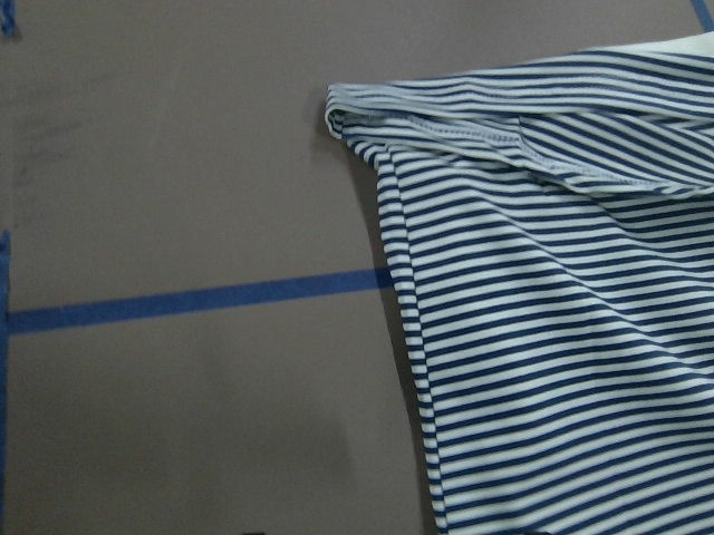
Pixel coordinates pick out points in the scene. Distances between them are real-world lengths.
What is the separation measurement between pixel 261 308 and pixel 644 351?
178 millimetres

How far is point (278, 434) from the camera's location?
0.217m

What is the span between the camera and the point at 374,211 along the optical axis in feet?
0.829

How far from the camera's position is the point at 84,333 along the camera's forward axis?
0.220 metres

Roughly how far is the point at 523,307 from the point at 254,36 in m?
0.196

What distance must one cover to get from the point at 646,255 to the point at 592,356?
62 mm

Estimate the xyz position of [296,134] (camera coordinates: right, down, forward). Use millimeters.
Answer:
(-31, -68, 260)

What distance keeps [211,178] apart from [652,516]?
25.4cm

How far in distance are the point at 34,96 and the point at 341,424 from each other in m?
0.213

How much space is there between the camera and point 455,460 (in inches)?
8.90

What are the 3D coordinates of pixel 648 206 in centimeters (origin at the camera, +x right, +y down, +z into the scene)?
(15.2, -3.3, 27.1)

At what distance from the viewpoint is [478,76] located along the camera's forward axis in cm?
27.6

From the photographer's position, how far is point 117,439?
0.210m

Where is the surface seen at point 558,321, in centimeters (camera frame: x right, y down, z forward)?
(9.5, 2.4, 24.5)

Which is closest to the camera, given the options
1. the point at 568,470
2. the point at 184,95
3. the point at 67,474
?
the point at 67,474

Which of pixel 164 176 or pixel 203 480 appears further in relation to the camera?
pixel 164 176

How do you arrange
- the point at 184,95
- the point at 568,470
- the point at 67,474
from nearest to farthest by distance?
the point at 67,474, the point at 568,470, the point at 184,95

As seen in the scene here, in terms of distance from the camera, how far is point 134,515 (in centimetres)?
20.3

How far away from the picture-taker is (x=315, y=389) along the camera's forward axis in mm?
224

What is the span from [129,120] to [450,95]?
0.528ft

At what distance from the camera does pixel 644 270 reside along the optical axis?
0.850ft

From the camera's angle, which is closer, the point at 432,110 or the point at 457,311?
the point at 457,311

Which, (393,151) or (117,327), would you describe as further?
(393,151)
